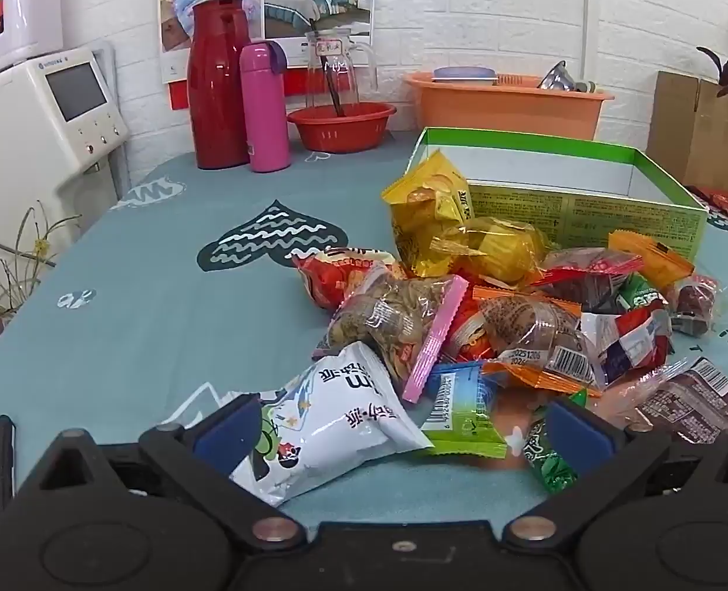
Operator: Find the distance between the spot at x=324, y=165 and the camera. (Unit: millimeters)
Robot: That's 626 millimeters.
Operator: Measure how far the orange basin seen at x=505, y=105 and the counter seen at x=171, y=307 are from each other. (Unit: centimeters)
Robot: roughly 48.9 centimeters
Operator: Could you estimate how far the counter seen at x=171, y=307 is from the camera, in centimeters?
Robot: Somewhere near 33.7 centimeters.
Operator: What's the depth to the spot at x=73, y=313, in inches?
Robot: It's 13.4 inches away.
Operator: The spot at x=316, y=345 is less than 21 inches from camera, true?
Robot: yep
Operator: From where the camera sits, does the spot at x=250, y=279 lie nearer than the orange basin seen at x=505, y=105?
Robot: yep
